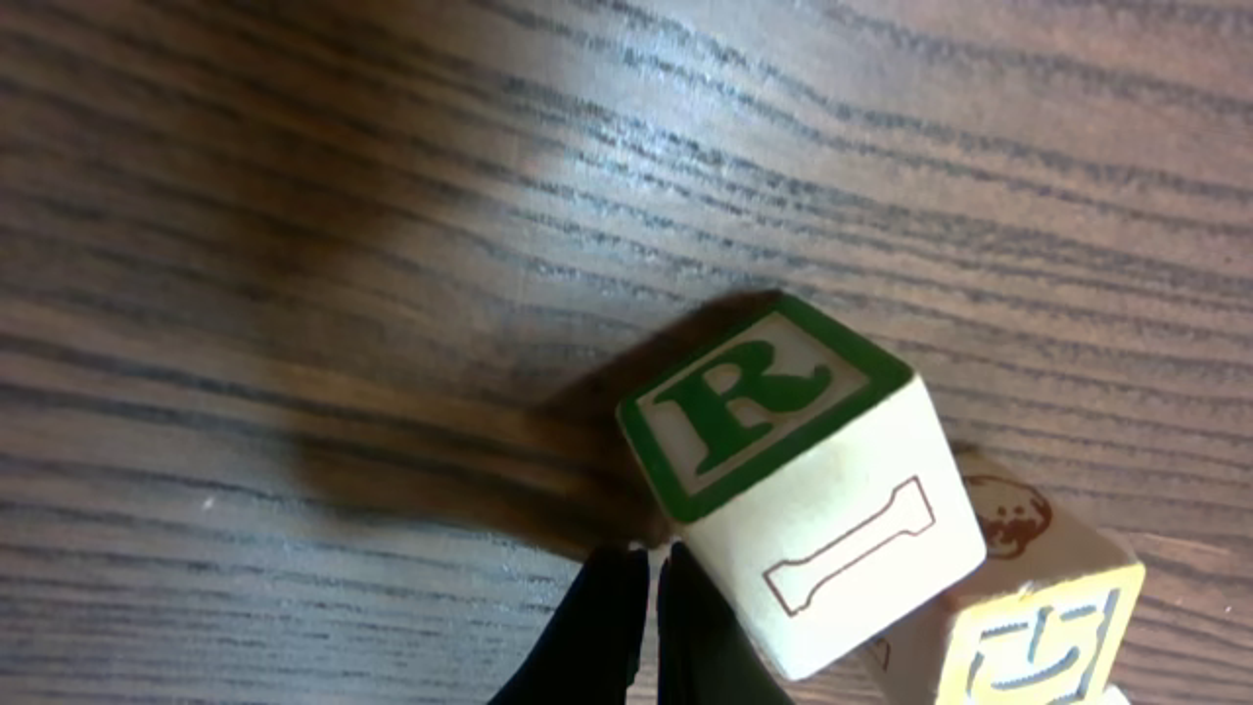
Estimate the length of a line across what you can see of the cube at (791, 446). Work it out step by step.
Physical size ~ 4.1 cm
Edge pixels: (721, 339), (902, 613)
Size in the image = sqrt((902 - 721)**2 + (613 - 339)**2) = 328 px
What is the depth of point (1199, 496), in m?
0.131
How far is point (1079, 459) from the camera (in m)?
0.118
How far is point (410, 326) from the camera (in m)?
0.079
